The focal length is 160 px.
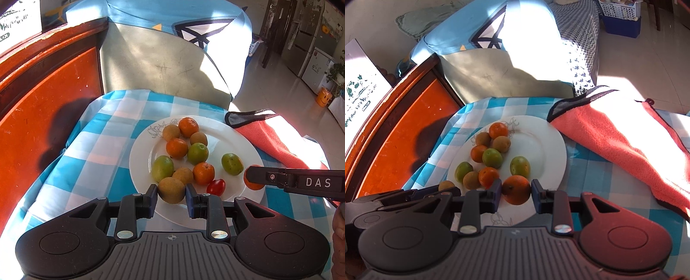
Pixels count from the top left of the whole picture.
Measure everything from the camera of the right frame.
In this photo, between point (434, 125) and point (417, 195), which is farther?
point (434, 125)

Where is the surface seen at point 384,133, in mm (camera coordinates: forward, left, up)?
(266, 289, 26)

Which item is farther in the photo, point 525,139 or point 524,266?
point 525,139

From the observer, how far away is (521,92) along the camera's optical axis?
0.34 meters

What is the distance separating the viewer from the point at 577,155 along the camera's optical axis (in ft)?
0.68

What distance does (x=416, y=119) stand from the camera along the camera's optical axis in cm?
33.6

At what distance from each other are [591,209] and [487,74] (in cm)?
34.1

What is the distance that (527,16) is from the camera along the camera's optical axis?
0.637 feet

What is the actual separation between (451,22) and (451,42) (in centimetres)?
4.9

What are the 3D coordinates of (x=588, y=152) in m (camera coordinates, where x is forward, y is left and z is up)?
(0.204, -0.100, -0.010)

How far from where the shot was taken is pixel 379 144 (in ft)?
0.84

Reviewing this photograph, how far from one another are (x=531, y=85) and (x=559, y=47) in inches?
3.85

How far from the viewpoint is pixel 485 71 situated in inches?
12.81

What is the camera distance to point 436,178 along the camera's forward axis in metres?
0.30

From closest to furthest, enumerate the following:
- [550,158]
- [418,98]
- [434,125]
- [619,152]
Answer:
1. [619,152]
2. [550,158]
3. [418,98]
4. [434,125]

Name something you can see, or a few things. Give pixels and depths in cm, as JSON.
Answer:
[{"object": "blue cover", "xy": [462, 31], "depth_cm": 24.8}, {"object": "coral towel", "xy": [614, 137], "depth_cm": 18.1}, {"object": "orange", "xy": [516, 189], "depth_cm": 13.1}]

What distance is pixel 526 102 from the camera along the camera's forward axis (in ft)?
1.06

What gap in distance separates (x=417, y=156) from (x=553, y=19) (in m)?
0.42
